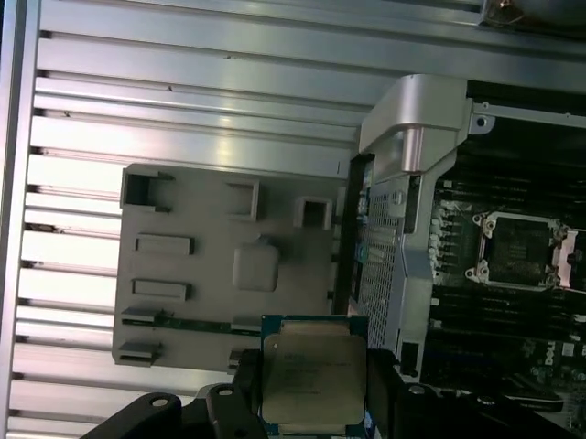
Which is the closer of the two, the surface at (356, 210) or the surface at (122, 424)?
The surface at (122, 424)
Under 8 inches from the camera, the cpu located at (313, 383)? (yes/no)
Yes
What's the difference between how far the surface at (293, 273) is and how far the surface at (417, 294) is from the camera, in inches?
6.3 inches
